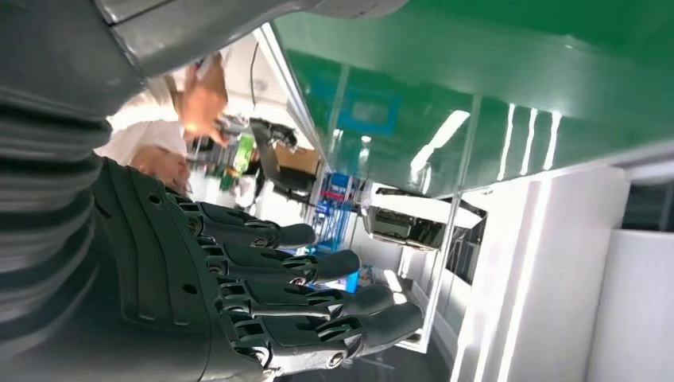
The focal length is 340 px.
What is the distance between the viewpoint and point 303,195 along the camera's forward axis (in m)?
1.432
